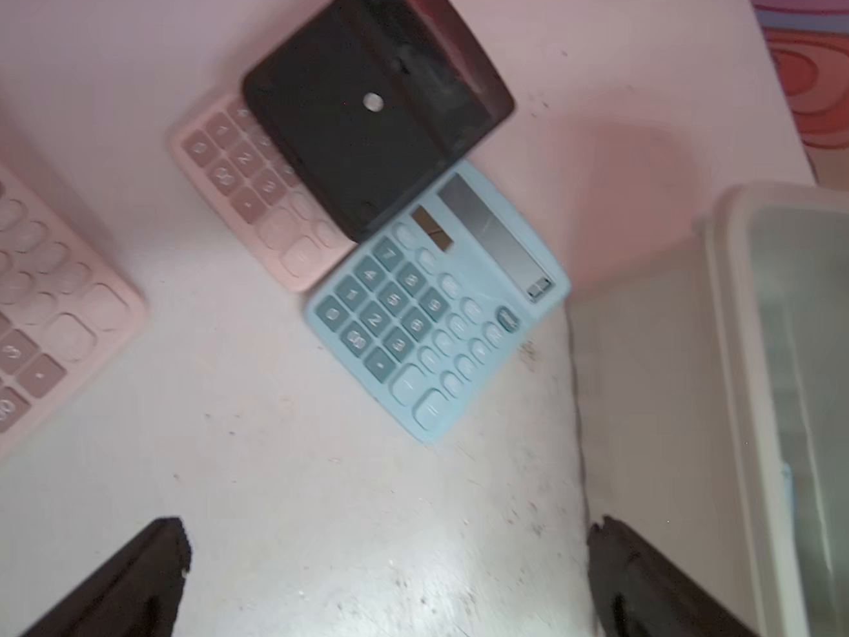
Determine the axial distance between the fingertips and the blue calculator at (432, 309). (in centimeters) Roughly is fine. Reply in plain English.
To be level with the blue calculator at (432, 309), the gripper must still advance 19 cm.
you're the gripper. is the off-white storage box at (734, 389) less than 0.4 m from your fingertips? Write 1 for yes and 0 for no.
1
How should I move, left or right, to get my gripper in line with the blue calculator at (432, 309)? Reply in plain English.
To grasp the blue calculator at (432, 309), the jaws have to slide right.
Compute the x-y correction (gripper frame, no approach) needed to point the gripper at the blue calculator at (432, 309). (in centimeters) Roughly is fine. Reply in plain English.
To center the blue calculator at (432, 309) on the tool axis, the gripper moves 3 cm to the right and 4 cm down.
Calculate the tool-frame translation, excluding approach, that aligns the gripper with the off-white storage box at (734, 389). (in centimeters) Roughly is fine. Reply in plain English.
To center the off-white storage box at (734, 389) on the tool axis, the gripper moves 16 cm to the right and 4 cm down.
